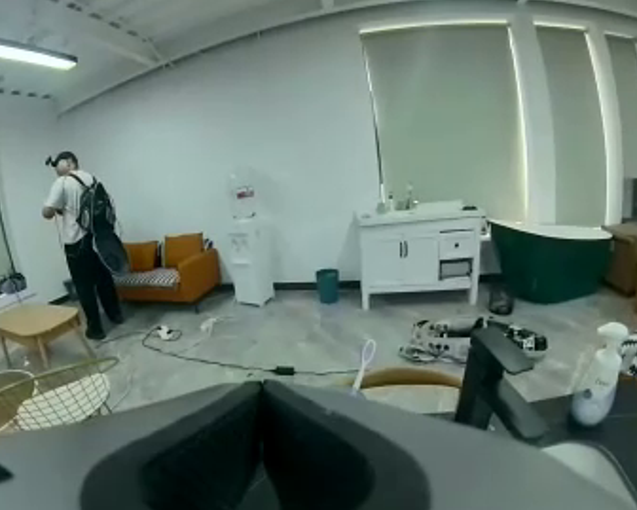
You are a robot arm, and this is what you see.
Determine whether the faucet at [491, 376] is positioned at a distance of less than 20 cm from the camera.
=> no
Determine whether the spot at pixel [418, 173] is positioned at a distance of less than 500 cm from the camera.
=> yes
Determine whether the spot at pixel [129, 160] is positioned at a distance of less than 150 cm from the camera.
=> no
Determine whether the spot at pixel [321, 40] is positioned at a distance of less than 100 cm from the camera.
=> no
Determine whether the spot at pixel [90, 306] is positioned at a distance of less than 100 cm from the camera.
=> no
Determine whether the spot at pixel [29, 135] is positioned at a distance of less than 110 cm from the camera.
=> no
